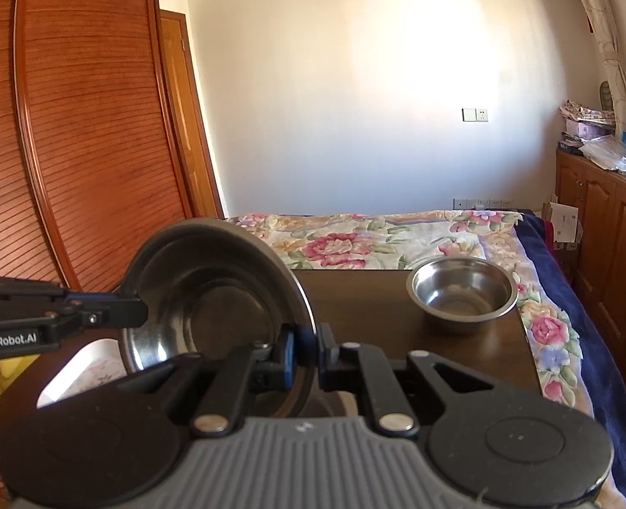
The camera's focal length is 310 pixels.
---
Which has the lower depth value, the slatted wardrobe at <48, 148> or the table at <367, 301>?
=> the table
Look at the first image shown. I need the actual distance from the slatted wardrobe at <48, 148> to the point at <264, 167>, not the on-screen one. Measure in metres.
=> about 1.64 m
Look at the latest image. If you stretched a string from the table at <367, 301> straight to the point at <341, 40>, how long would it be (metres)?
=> about 1.92 m
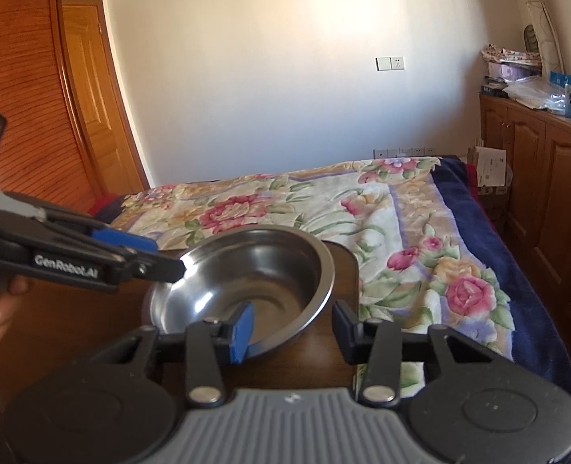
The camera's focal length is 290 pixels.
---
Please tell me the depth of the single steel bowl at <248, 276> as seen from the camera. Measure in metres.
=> about 0.19 m
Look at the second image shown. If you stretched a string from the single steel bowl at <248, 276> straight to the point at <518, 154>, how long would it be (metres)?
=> about 1.54 m
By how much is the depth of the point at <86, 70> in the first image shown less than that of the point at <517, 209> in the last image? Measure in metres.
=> 0.42 m
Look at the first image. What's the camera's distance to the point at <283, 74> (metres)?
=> about 1.88 m
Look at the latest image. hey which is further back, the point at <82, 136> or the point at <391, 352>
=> the point at <82, 136>
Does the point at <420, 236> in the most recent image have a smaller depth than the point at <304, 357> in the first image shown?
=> no
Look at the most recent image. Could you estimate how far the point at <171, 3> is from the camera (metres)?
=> about 1.48 m
